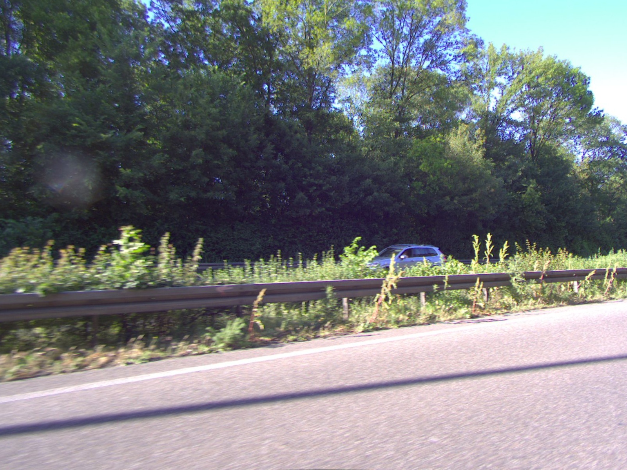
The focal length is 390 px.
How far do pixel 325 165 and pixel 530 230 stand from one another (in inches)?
1023

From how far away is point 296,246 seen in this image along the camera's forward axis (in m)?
25.5

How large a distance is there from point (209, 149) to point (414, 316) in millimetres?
17805

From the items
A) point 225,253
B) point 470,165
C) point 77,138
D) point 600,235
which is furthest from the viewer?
point 600,235

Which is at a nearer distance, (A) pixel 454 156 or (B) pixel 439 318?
(B) pixel 439 318

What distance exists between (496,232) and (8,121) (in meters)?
37.2

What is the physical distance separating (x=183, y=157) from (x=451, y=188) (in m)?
19.5

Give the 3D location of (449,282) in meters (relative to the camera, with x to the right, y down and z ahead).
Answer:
(2.87, 0.97, 8.02)

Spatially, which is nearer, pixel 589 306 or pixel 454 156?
pixel 589 306

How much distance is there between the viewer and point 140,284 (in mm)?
5222

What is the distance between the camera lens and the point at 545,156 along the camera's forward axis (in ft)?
164

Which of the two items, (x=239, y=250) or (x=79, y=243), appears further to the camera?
(x=239, y=250)

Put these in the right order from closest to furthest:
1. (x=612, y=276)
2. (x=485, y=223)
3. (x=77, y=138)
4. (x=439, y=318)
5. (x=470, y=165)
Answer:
(x=439, y=318)
(x=612, y=276)
(x=77, y=138)
(x=470, y=165)
(x=485, y=223)

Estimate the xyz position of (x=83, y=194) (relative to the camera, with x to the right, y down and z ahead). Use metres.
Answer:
(-10.81, -1.86, 18.62)

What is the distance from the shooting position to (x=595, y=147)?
75244 mm

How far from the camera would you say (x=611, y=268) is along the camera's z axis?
37.7 feet

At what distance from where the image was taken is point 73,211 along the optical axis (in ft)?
63.2

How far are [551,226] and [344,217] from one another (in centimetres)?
2980

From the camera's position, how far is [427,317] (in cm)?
706

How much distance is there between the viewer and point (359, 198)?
26.5m

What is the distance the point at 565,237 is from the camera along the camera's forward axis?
150 feet

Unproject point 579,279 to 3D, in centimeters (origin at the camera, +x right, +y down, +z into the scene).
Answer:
(693, 111, 977)

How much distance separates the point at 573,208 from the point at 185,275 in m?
50.5
